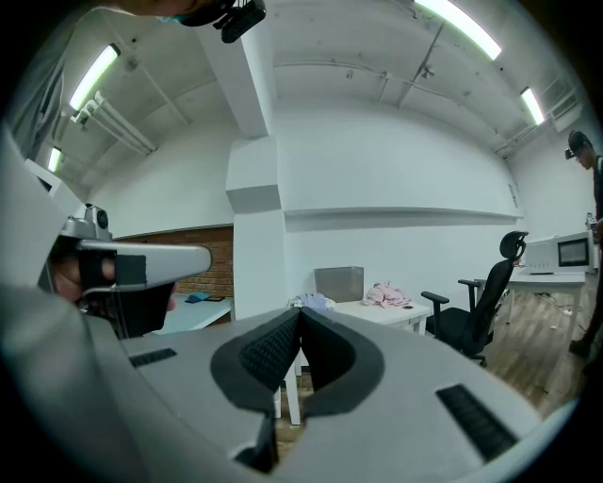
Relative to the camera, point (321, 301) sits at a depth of 845 mm.
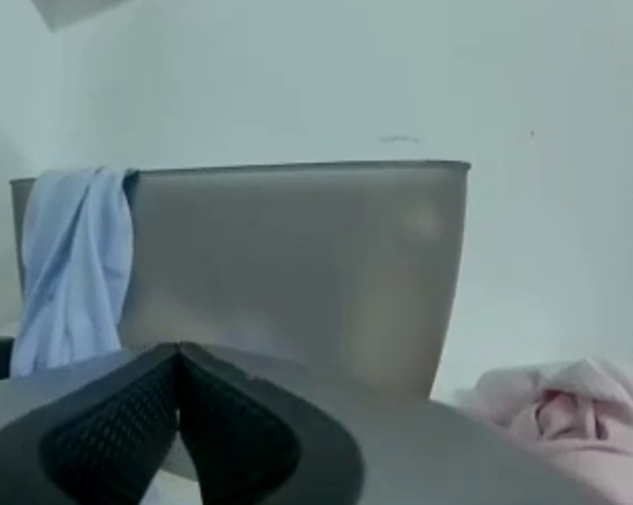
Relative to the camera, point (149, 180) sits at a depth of 156 mm.
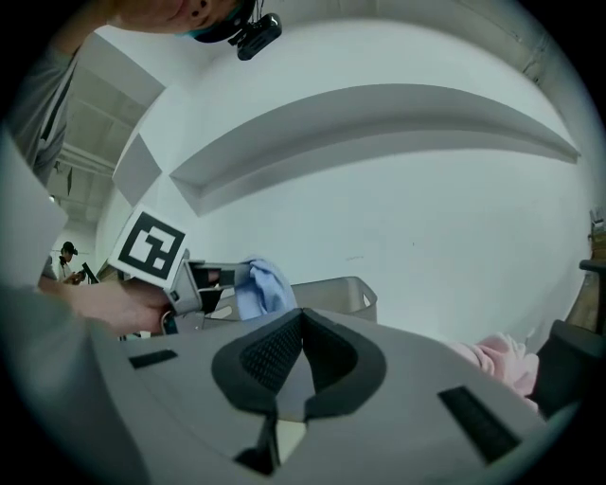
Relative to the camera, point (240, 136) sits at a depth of 373 mm.
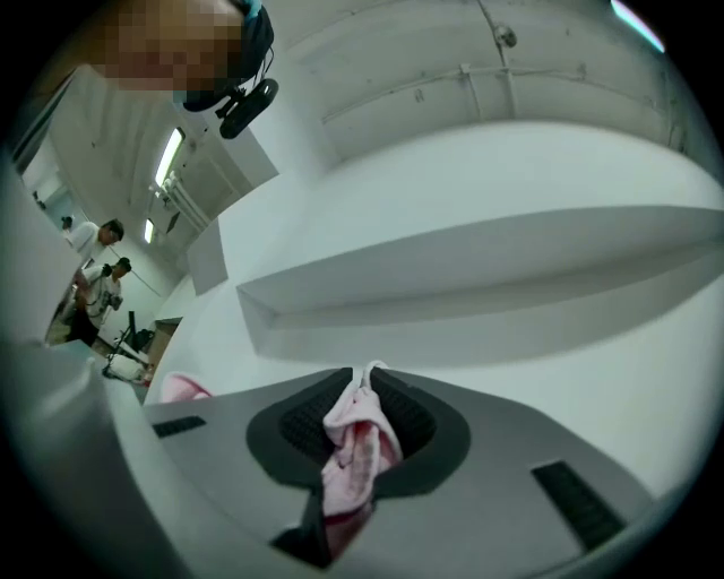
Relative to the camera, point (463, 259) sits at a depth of 252 mm.
